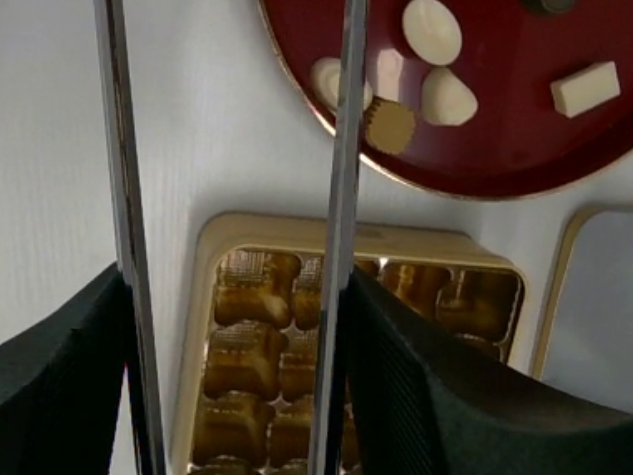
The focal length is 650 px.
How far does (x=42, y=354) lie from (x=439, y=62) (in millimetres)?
316

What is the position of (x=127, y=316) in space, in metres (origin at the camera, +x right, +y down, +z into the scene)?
(-0.037, 0.015, 0.124)

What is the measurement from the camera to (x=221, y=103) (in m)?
0.356

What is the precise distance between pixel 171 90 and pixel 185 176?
0.049 m

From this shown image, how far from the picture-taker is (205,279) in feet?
1.083

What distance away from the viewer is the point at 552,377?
0.478 meters

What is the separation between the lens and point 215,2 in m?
0.338

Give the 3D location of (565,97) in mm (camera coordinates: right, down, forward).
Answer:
(145, -83, 392)

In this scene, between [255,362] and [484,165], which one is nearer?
[255,362]

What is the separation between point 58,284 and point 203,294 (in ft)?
0.307

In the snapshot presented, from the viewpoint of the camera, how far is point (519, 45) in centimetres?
39.2

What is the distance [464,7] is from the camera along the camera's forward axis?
376 millimetres

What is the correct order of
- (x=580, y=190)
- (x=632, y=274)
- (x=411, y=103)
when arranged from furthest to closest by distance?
1. (x=632, y=274)
2. (x=580, y=190)
3. (x=411, y=103)

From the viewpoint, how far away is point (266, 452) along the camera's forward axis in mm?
377

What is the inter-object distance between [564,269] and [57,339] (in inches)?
15.87

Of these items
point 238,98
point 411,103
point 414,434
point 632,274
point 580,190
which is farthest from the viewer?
point 632,274

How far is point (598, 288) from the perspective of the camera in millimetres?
464

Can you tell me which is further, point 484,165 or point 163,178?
point 484,165

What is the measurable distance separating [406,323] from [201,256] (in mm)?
256

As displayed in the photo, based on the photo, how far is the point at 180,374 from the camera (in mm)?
393

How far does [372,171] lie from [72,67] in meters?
0.182

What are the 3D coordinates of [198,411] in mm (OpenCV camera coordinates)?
(-64, 93, 352)

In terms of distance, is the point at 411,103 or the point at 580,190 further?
the point at 580,190
